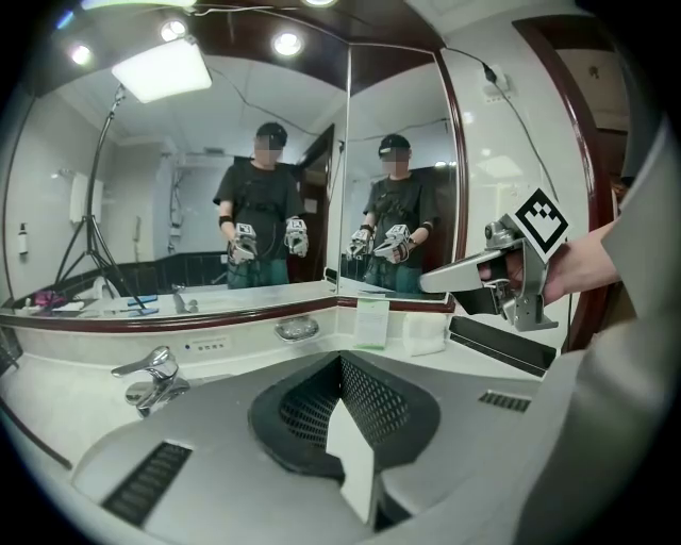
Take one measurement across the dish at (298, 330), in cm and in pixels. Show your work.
Physical size ≈ 10.9 cm
Opposite edges: (275, 332), (318, 326)
Apparent size = √((318 - 275)² + (332 - 326)²) = 43 px
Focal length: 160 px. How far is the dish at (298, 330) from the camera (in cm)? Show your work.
Depth = focal length × physical size / apparent size = 160 × 10.9 / 43 = 40.6 cm
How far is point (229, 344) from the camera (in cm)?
33.3
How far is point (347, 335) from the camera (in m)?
0.500
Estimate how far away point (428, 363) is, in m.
0.364
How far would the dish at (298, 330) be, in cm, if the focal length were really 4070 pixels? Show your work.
Depth = focal length × physical size / apparent size = 4070 × 10.9 / 43 = 1031.7 cm
